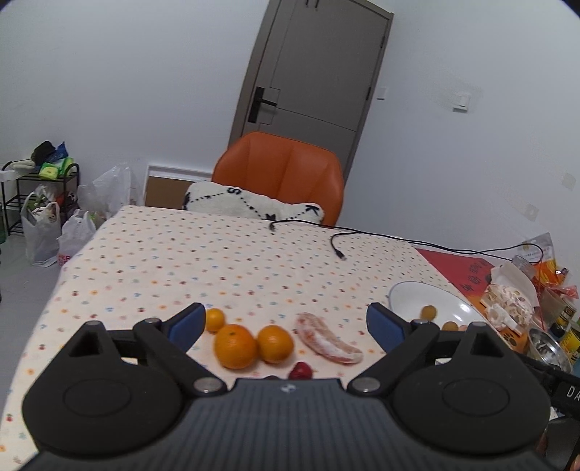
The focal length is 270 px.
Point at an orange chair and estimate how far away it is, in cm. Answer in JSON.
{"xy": [279, 170], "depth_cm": 97.9}
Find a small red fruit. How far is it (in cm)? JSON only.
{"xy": [300, 370], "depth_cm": 22.6}
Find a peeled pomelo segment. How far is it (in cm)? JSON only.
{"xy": [328, 342], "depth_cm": 26.8}
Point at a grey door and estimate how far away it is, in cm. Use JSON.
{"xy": [315, 73], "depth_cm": 149.1}
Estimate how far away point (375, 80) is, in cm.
159.9
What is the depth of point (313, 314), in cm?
32.0
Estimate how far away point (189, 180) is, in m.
1.52
